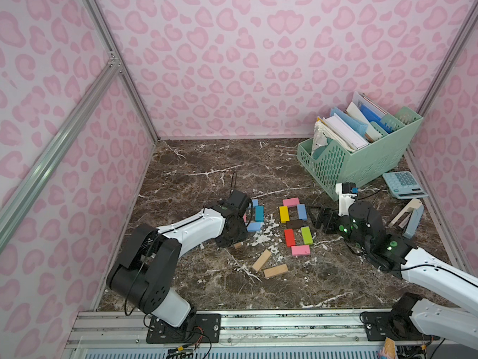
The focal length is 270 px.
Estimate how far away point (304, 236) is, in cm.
92.3
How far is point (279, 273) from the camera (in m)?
0.843
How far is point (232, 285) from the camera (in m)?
0.827
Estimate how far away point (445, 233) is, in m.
0.953
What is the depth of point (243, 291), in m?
0.817
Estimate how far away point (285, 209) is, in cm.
98.5
